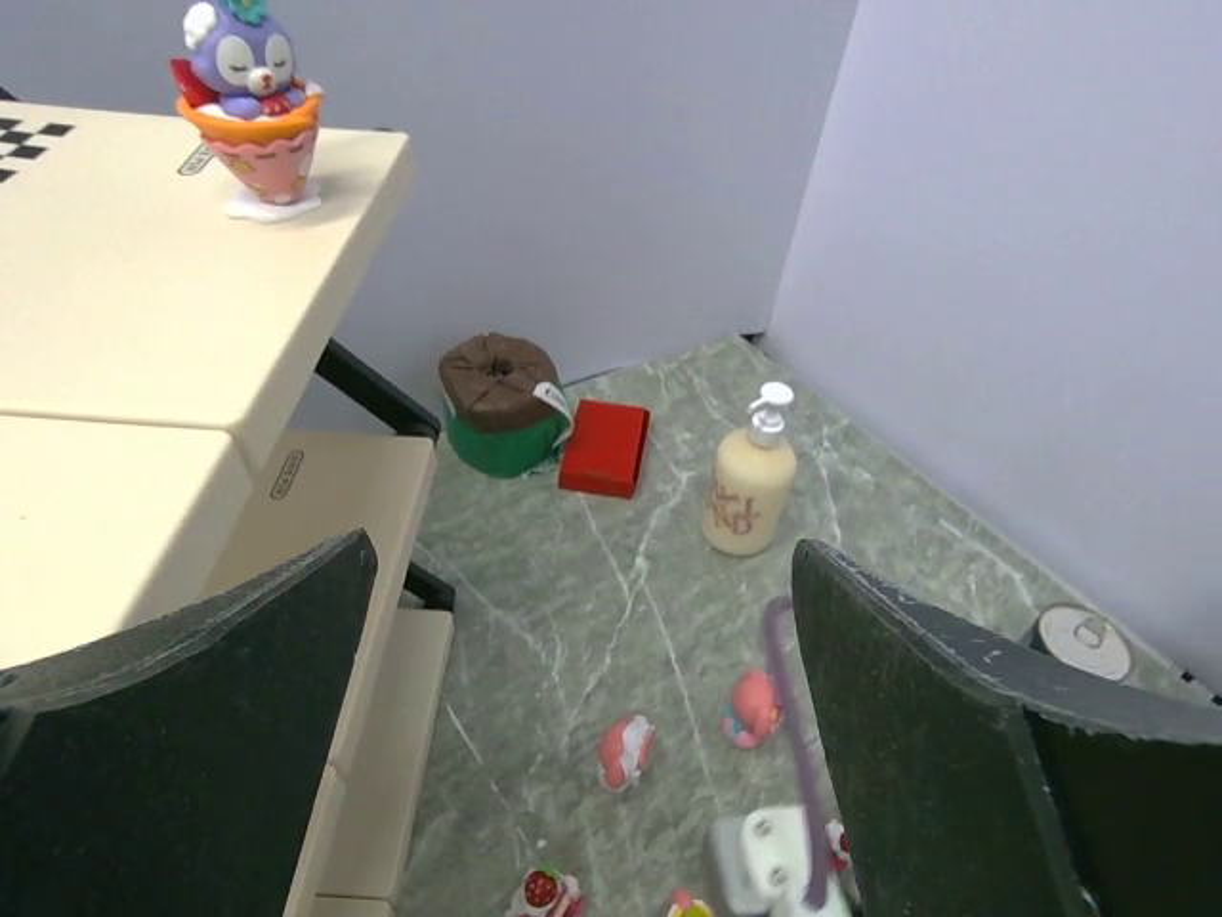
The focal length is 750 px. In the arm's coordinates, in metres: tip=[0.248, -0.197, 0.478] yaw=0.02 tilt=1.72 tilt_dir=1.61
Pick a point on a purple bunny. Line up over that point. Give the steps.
Purple bunny: at (239, 46)
Going straight down, the gripper lands: below the picture
Offset right in the picture: about -0.133 m
Offset up in the picture: about 0.194 m
Picture right, in the arm's axes = (cos(yaw), sin(yaw)) = (cos(0.02), sin(0.02)) = (1.000, 0.020)
Picture up, in the arm's axes = (-sin(yaw), cos(yaw)) = (-0.020, 1.000)
Move = offset right * picture right + offset up * picture up = -0.133 * (1.000, 0.020) + 0.194 * (-0.020, 1.000) = (-0.137, 0.191) m
Goal = tip + move = (0.248, -0.197) + (-0.137, 0.191) = (0.111, -0.006) m
Length of the move = sqrt((-0.137)^2 + 0.191^2) = 0.235 m
Already lined up (within 0.02 m)? 0.235 >= 0.02, so no
